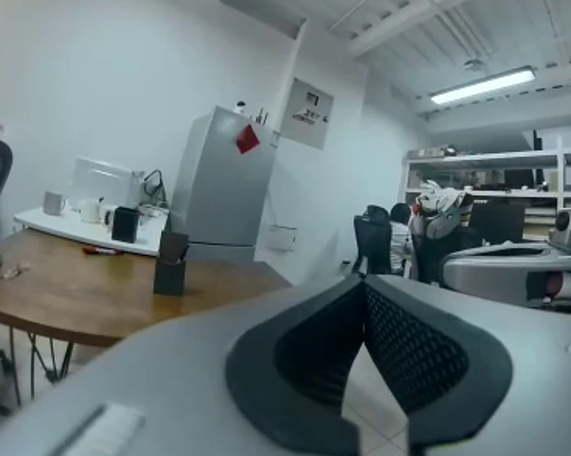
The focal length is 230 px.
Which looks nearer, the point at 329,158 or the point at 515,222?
the point at 515,222

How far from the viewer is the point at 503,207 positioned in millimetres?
1272

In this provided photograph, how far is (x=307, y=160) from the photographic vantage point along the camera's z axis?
7.078 feet

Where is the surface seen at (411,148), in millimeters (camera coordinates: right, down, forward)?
(1884, -1171, 3031)

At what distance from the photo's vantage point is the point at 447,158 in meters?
2.293

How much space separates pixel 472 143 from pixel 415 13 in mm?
2765

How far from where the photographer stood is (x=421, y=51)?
1785 millimetres

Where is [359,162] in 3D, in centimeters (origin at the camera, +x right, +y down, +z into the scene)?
(87.5, -78.9, 267.0)

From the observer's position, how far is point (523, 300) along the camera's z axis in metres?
0.111

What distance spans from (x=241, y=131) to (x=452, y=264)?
5.134ft

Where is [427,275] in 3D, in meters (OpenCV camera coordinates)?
(0.882, 0.353, 1.356)

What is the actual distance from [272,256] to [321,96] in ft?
5.270

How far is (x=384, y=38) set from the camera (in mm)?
1620

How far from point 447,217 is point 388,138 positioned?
7.019 feet

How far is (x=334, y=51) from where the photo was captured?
2.007 meters

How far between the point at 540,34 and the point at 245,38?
294.4 centimetres

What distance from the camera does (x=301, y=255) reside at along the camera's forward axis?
232.9 cm

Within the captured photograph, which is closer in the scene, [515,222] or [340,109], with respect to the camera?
[515,222]

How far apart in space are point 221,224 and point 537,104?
12.318ft

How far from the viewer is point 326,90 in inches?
81.71

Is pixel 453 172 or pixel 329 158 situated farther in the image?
pixel 453 172
